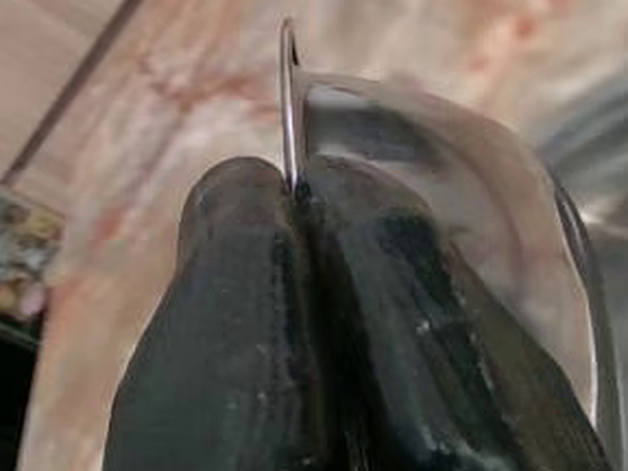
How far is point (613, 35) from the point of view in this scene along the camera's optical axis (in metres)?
0.31

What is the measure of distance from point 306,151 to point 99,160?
2.357 feet

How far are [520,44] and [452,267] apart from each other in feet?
0.98

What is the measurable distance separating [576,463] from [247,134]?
0.49 meters

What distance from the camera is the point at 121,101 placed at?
83.9cm

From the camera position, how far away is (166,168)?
2.094 ft

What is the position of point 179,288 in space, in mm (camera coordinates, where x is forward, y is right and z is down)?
(76, -12, 5)

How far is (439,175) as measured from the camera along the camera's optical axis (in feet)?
0.44

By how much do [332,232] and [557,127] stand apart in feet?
0.57

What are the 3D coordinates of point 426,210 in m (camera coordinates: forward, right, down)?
(0.080, 0.010, -0.002)

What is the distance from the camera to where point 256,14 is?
63.1 cm

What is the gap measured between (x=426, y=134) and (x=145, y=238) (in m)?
0.49

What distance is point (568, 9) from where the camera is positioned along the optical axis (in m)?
0.34

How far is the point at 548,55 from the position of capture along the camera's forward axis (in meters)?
0.33

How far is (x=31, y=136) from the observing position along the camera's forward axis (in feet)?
4.08

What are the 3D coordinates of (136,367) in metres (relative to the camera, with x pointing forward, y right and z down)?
(0.070, -0.014, 0.010)

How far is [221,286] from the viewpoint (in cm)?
7.1
